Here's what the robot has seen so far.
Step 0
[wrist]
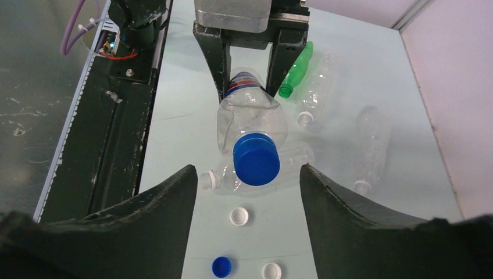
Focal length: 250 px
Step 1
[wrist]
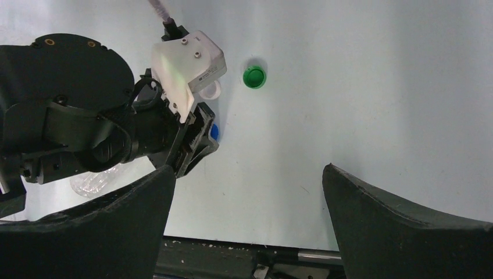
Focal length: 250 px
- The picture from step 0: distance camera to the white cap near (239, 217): 17.3 inches
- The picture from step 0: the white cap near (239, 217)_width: 1.3 inches
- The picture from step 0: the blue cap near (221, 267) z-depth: 15.6 inches
